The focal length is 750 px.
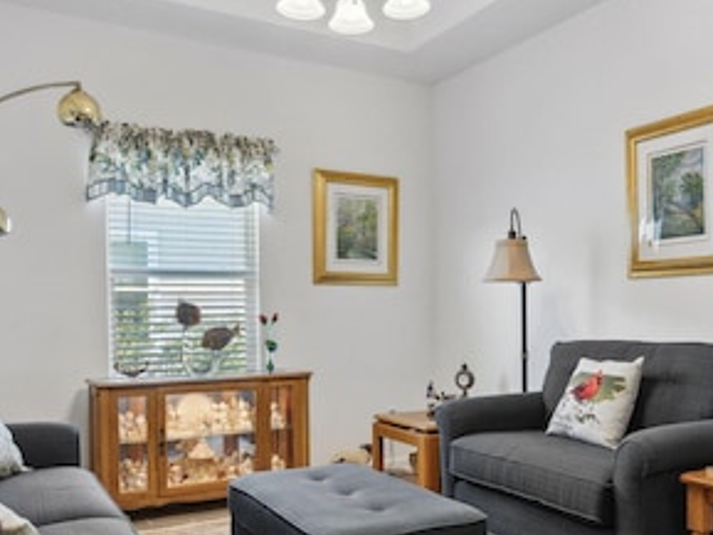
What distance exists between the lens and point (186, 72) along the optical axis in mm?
4550

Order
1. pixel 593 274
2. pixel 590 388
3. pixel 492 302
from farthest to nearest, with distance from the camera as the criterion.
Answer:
pixel 492 302 → pixel 593 274 → pixel 590 388

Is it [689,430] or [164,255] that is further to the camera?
[164,255]

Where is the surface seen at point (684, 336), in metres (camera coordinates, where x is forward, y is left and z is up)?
(3.38, -1.54, -0.32)

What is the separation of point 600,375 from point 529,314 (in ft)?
4.15

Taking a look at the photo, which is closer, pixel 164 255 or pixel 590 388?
pixel 590 388

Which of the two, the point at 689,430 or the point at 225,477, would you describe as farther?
the point at 225,477

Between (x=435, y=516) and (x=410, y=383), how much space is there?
9.34ft

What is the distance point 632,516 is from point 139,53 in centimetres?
357

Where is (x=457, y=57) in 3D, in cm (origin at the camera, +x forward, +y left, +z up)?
(478, -65, 130)

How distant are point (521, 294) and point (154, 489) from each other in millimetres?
2267

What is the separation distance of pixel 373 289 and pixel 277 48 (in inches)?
63.2

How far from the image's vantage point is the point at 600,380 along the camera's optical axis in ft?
10.2

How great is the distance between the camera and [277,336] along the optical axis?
469cm

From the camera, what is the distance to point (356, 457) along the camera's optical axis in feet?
14.8

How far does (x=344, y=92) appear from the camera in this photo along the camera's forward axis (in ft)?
16.5

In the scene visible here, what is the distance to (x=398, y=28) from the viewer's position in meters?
4.71

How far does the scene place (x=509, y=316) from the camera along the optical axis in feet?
14.8

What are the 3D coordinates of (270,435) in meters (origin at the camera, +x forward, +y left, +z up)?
(4.27, 0.48, -0.96)

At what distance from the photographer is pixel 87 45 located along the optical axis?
14.2 feet

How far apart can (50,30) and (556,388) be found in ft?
10.6

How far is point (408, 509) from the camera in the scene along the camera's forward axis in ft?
7.63

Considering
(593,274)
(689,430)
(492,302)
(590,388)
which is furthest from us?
(492,302)
